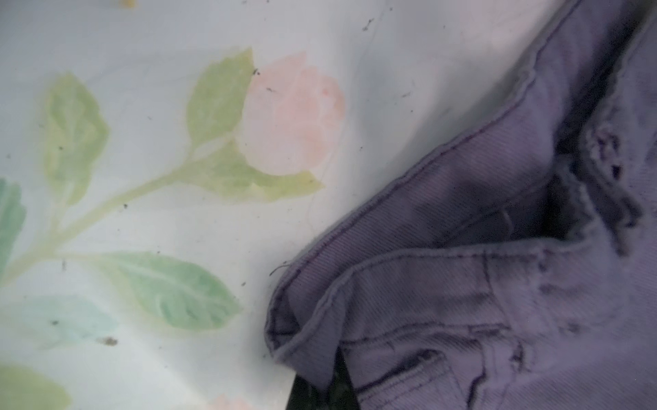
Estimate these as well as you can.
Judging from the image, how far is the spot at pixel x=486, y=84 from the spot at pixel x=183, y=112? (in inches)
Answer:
roughly 5.1 in
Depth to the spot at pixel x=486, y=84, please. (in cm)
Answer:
roughly 10.3 cm
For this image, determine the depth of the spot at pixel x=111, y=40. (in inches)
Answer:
roughly 3.3 in
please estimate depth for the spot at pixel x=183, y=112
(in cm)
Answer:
roughly 8.9 cm
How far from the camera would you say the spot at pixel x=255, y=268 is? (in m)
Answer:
roughly 0.095 m
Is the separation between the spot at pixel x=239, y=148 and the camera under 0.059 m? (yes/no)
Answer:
no
